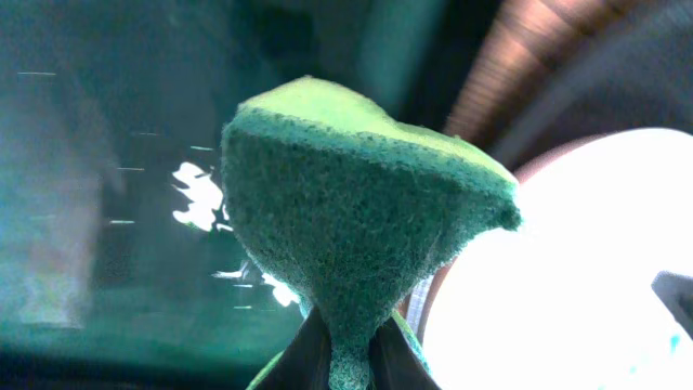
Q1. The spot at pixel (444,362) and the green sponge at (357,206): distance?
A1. 19.2 cm

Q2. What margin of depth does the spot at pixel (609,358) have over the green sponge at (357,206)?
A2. 18.6 cm

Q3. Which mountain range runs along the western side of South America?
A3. The Andes run along the western side of South America.

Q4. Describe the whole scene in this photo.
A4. A gripper with dark tips is pinching a green, spongy item in the middle of the view. To the right is a bright white object with a rounded edge, and to the left is a dark, glossy surface with white glare on it. Part of the background is blurry, with a brown area near the top right.

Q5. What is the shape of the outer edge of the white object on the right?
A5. Curved and rounded

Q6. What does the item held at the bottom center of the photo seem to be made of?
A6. It seems to be made of soft, spongy foam.

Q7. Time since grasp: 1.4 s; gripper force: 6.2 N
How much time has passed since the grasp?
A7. 1.4 s have passed since the grasp.

